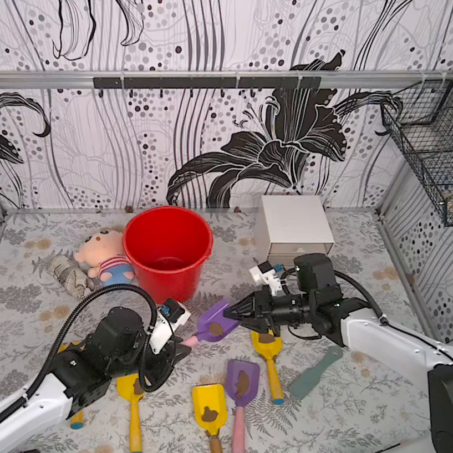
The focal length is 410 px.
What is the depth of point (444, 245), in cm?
101.7
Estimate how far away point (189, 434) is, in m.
0.830
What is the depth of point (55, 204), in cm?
125.3
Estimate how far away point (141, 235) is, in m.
0.946
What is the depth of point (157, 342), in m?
0.693
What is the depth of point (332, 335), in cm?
67.1
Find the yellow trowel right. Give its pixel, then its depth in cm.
(269, 351), 94.1 cm
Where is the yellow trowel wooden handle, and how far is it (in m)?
(209, 402), 0.859 m
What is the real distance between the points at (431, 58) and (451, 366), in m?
0.774
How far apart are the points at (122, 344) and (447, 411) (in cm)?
41.8
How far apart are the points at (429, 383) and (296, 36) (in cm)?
74.5
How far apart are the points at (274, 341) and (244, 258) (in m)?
0.258
